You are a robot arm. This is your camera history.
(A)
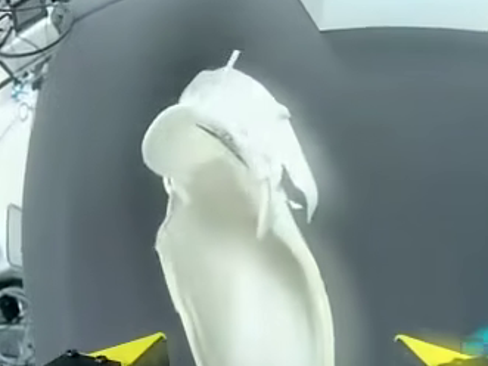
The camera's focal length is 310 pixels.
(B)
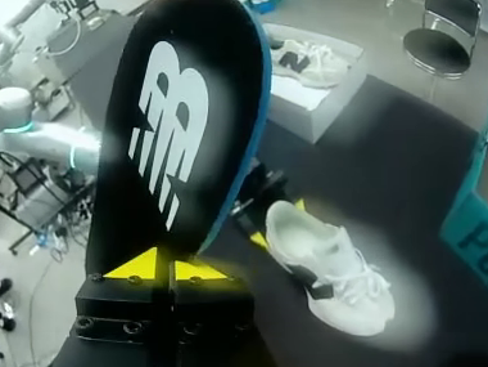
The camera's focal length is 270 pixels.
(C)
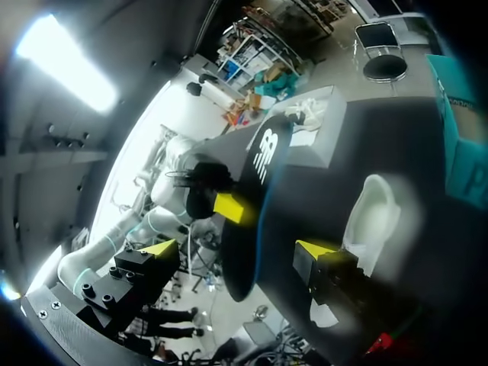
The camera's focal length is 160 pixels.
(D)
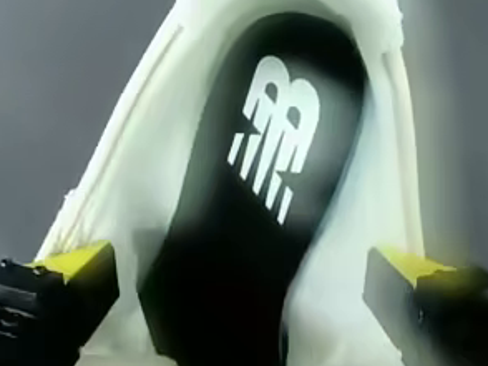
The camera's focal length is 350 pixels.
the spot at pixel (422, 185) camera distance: 171 mm.
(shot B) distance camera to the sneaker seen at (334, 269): 368 mm.
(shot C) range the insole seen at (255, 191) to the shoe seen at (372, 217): 237 mm.
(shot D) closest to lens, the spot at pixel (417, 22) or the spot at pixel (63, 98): The spot at pixel (417, 22).
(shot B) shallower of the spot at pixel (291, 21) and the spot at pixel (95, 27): The spot at pixel (95, 27).
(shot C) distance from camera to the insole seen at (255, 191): 173 mm.
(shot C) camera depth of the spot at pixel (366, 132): 339 mm.
